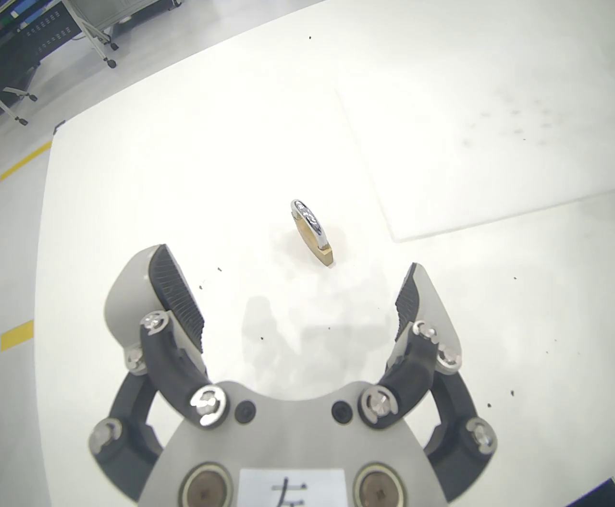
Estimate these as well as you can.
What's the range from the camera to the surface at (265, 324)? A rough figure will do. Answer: approximately 19 cm
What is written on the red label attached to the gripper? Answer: The label is white, not red; it has a black character, 左.
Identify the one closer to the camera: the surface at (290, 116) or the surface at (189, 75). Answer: the surface at (290, 116)
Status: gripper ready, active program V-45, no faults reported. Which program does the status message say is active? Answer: V-45
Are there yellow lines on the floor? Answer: Yes, there are yellow lines on the floor at the left.
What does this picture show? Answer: An open two-fingered gripper is held over a white table with a small curved metallic and tan object on it.
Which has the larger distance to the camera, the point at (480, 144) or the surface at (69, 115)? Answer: the surface at (69, 115)
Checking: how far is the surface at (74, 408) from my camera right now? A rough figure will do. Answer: approximately 20 cm
